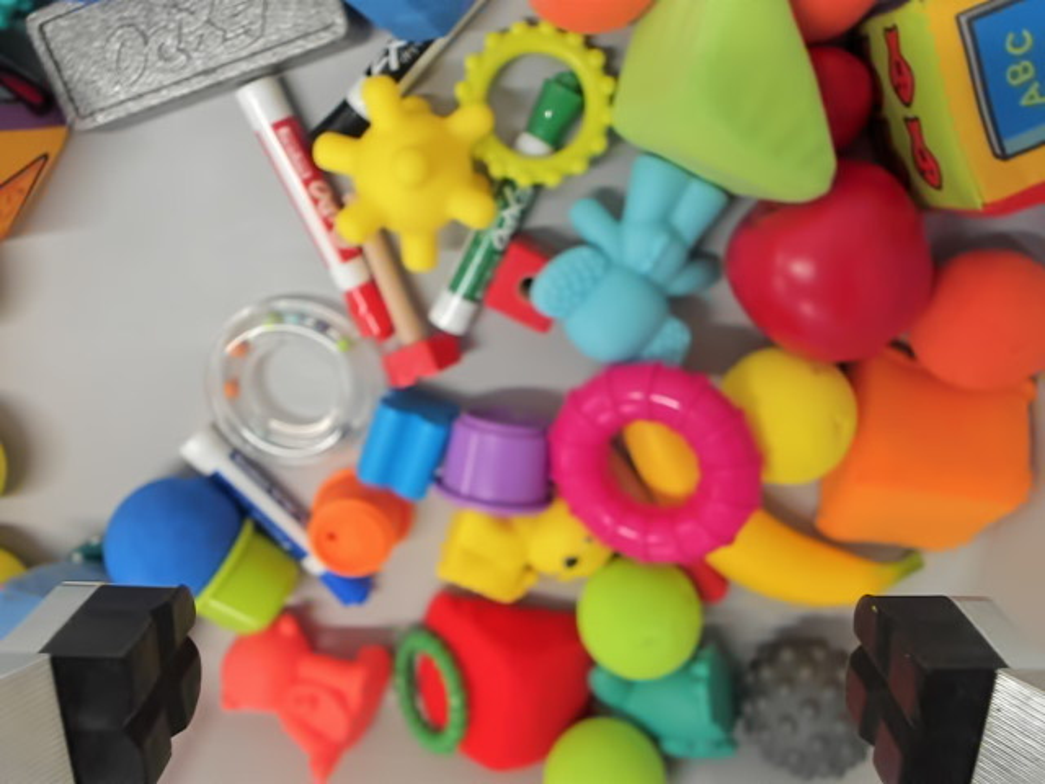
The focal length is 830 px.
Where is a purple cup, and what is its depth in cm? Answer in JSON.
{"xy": [495, 466], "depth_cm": 37.3}
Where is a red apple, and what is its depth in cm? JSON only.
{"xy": [828, 273], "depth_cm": 31.9}
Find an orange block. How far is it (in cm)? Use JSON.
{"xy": [934, 469], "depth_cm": 36.9}
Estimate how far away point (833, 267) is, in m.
0.318
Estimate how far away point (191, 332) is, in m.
0.405
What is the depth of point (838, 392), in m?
0.357
